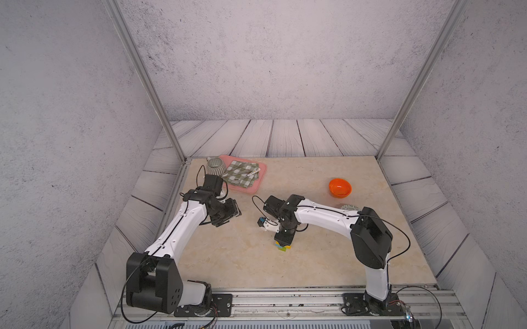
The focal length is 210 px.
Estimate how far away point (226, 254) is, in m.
0.875
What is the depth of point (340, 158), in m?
1.249
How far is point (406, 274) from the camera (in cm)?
81.3
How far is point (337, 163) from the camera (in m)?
1.224
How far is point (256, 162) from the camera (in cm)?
121.5
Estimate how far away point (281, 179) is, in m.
1.138
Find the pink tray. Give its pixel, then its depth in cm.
(227, 159), 125.8 cm
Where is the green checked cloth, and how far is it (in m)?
(240, 173), 1.149 m
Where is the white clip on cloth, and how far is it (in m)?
(256, 170), 1.146 m
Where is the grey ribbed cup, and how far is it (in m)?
(215, 165), 1.180 m
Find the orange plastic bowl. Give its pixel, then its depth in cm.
(341, 188), 105.7 cm
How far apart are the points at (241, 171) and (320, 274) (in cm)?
63.4
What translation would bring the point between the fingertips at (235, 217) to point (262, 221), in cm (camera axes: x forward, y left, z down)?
-4.4, -11.2, 1.0
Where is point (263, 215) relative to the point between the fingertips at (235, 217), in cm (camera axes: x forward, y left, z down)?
-4.8, -11.6, -1.4
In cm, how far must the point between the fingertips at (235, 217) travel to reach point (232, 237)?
14.1
